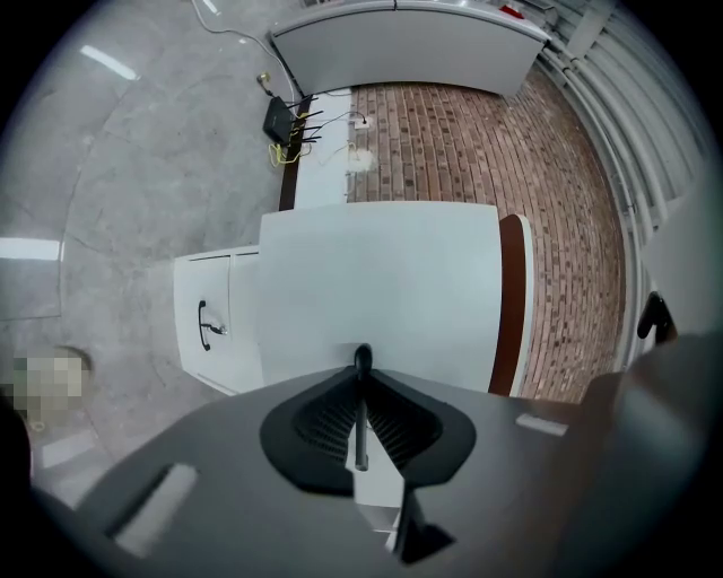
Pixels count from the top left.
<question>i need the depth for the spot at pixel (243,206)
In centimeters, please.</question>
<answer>Close to 57.5 centimeters.</answer>
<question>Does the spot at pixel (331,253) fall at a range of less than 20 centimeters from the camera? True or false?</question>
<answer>True</answer>
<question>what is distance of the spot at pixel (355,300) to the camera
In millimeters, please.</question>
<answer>111 millimeters from the camera.</answer>
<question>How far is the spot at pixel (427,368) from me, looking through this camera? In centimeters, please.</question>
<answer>10.5 centimeters, roughly.</answer>
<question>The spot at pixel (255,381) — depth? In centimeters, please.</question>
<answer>Estimated at 28.3 centimeters.</answer>
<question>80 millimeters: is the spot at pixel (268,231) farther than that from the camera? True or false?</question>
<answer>True</answer>
